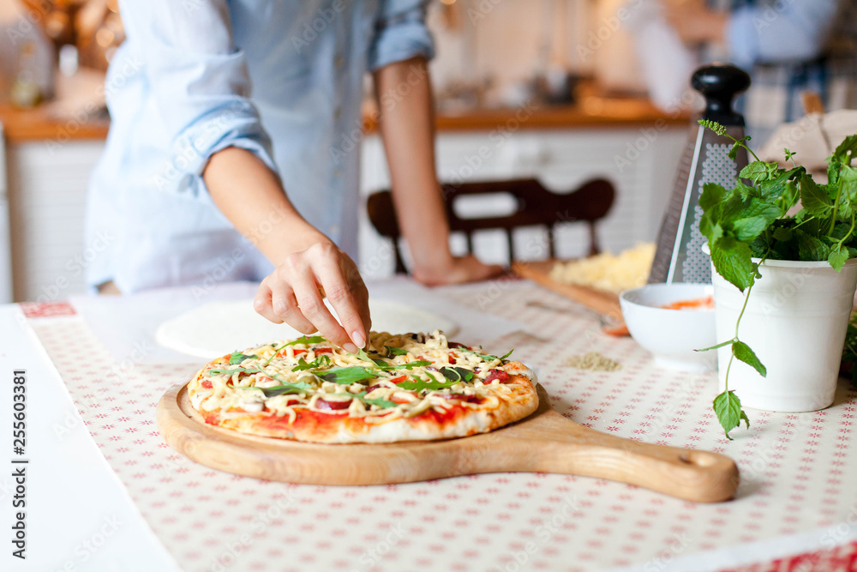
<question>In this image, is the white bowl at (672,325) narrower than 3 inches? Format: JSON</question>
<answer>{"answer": false}</answer>
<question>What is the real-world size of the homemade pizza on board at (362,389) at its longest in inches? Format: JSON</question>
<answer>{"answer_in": 10.0}</answer>
